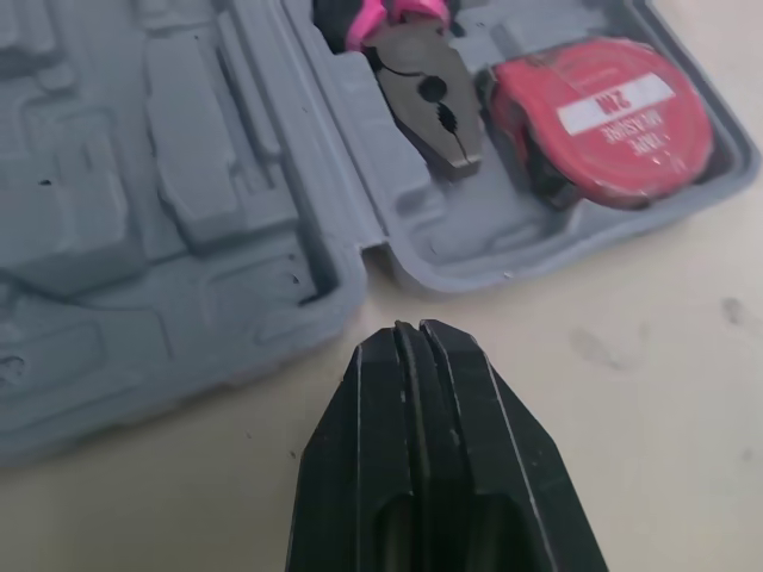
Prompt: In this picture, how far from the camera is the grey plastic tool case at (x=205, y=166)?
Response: 12.3 cm.

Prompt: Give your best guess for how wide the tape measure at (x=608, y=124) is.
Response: 5.4 cm.

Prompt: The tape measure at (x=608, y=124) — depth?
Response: 13.1 cm.

